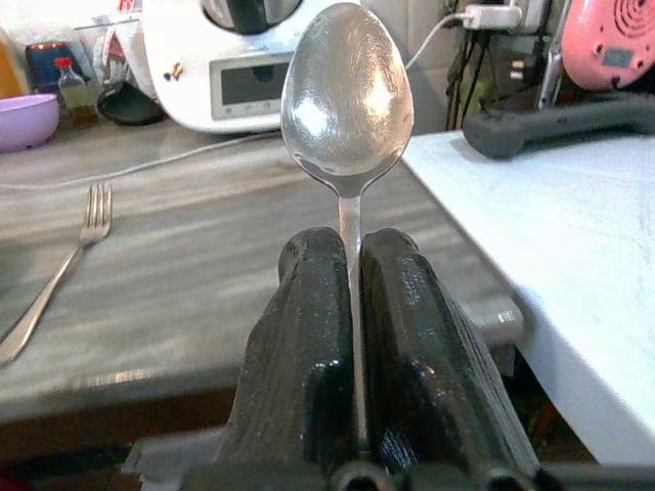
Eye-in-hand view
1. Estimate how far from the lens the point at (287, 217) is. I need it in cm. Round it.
~33 centimeters
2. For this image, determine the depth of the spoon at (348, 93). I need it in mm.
~117 millimeters
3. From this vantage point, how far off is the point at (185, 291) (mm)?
~255 millimeters
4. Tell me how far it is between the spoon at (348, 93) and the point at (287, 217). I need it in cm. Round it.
~22 centimeters
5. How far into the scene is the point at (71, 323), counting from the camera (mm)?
~238 millimeters
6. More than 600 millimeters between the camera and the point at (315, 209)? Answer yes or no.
no
